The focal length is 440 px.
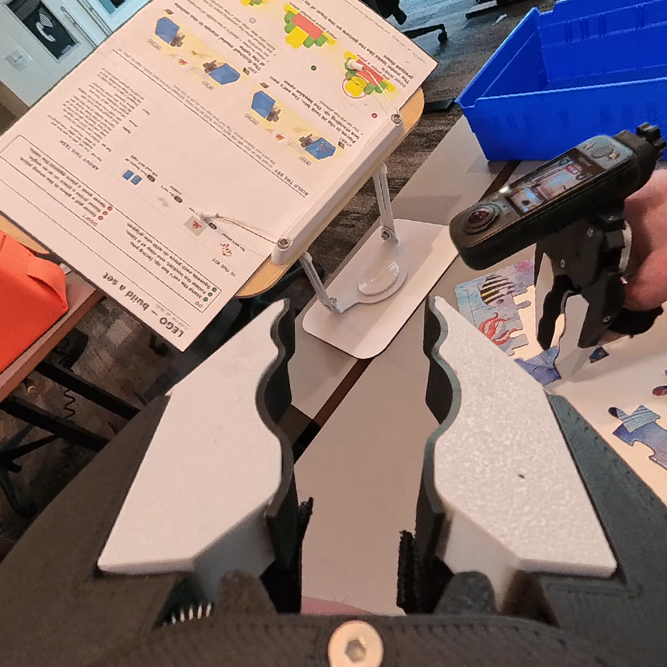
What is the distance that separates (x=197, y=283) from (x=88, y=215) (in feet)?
0.41

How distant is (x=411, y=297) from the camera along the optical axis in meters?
0.55

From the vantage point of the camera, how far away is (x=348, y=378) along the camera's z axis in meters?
0.54

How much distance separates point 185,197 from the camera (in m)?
0.46

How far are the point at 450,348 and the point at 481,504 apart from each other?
45 millimetres

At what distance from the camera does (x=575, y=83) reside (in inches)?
25.63

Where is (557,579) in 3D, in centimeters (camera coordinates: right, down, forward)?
(3.1, 3.4, 5.7)

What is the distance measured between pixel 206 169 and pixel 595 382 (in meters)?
0.43

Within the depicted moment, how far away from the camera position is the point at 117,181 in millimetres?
461

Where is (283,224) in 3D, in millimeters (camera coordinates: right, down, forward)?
(-49, -113, 463)

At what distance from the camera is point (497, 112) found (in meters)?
0.56

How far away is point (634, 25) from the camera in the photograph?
0.56m

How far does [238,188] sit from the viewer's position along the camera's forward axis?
1.533ft

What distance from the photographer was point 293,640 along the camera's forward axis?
0.161 feet

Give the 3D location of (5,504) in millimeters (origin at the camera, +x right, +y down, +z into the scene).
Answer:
(-1665, 884, 2326)

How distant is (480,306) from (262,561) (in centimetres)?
46.2
